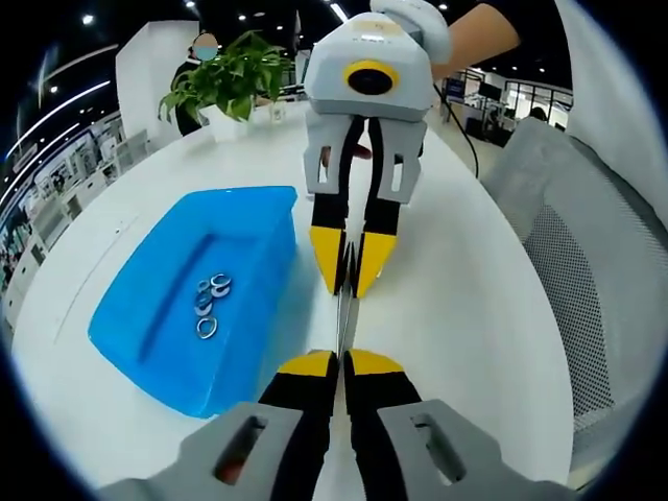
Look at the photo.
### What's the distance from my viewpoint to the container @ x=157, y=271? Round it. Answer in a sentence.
Measured from the camera, the container @ x=157, y=271 is 14 cm away.

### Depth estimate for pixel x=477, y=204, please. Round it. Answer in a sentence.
From the lens, pixel x=477, y=204 is about 26 cm away.

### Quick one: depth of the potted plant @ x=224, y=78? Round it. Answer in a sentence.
The potted plant @ x=224, y=78 sits 37 cm from the camera.

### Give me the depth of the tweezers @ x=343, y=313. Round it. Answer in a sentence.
The picture puts the tweezers @ x=343, y=313 at a depth of 15 cm.

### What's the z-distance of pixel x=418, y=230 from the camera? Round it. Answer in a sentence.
Pixel x=418, y=230 has a depth from the camera of 21 cm.

